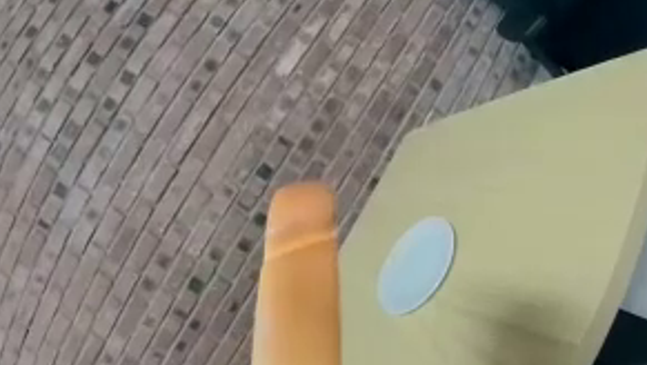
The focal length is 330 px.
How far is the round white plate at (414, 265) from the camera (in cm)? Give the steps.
Physical size ~ 16.1 cm
Edges: (391, 315), (440, 218)
Size in pixels = sqrt((440 - 391)**2 + (315 - 218)**2) = 109 px
Distance from the camera = focal length * physical size / size in pixels = 330 * 16.1 / 109 = 48.7 cm
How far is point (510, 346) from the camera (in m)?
0.271
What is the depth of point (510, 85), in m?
1.062
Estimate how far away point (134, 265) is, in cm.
92.5
